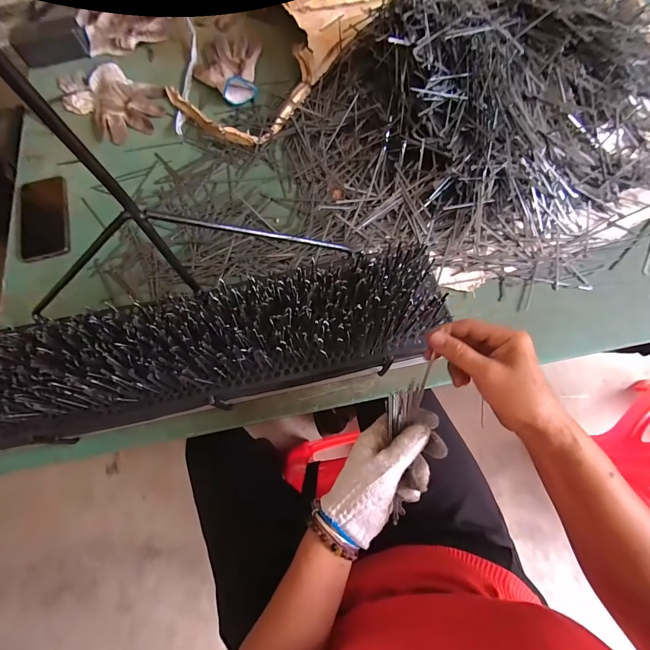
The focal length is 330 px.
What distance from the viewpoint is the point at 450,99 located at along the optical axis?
0.55 metres

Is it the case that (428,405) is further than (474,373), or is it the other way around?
(428,405)

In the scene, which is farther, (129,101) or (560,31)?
(129,101)

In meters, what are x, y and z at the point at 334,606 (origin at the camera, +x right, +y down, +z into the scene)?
(0.009, 0.249, 0.294)

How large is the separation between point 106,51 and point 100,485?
114.6 cm

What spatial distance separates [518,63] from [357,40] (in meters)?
0.29

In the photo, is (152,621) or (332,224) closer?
(332,224)

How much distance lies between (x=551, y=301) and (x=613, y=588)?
1.171 ft

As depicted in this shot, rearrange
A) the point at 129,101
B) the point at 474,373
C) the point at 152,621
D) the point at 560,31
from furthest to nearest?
1. the point at 152,621
2. the point at 129,101
3. the point at 560,31
4. the point at 474,373

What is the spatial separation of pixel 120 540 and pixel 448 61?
1.40 metres

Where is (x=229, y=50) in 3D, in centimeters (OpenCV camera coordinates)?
(-20.2, -58.3, 70.4)

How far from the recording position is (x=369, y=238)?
54.1 centimetres

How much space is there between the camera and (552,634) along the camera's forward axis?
0.23 m

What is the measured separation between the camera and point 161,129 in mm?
651

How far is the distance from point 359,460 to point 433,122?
1.732 ft

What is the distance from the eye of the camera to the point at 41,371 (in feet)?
1.19

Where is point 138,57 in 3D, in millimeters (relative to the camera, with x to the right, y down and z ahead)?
(-408, -583, 722)

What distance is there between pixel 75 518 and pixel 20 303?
81.5 centimetres

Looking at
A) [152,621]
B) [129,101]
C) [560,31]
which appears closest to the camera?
[560,31]

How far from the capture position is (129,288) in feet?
1.78

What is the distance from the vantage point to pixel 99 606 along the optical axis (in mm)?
952

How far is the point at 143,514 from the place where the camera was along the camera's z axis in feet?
3.25

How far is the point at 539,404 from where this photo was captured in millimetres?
279
